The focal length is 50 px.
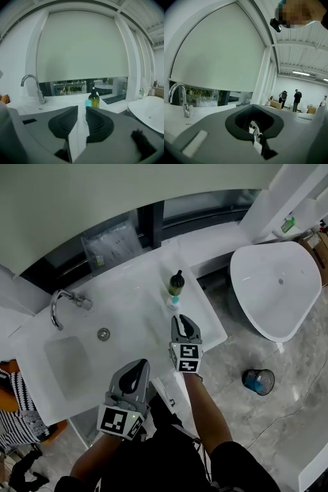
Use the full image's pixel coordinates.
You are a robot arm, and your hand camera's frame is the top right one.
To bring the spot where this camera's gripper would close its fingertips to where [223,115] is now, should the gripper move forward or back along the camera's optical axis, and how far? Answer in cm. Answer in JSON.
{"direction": "back", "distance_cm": 4.6}

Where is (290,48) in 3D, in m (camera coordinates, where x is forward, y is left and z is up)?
(1.201, -1.709, 1.357)

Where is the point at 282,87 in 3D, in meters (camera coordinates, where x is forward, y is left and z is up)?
(3.218, -2.897, -0.421)

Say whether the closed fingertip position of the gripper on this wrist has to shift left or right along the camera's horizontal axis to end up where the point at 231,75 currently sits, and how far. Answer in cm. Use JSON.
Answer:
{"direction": "left", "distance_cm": 22.9}

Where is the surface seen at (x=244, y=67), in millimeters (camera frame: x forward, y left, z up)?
(844, 34, 248)

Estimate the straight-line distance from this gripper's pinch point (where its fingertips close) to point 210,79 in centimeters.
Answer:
56.9

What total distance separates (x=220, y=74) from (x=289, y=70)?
4131 millimetres

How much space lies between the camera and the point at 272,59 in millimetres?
1965

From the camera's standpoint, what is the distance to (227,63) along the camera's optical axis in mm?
599

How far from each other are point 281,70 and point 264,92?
2529mm

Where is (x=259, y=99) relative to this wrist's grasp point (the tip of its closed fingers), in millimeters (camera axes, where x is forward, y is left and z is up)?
(1224, -366, -467)

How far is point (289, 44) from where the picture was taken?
3.037 ft

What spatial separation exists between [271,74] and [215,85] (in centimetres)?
224.0

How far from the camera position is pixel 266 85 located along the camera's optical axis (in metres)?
2.124

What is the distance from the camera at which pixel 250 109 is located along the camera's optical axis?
0.096 metres

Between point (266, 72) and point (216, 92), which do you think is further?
point (266, 72)

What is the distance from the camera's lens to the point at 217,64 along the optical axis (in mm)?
510

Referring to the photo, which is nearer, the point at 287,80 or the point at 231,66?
the point at 231,66

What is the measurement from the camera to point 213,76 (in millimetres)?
507

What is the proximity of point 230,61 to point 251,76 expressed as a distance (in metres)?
0.592

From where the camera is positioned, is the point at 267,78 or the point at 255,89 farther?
the point at 267,78

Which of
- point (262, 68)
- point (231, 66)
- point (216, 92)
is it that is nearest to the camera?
point (231, 66)

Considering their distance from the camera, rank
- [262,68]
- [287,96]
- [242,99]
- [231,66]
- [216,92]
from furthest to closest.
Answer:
[287,96] > [242,99] > [262,68] > [216,92] > [231,66]

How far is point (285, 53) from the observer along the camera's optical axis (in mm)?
1587

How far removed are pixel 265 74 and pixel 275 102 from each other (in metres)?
1.377

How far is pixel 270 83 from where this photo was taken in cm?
205.5

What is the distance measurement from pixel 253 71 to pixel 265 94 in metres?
1.469
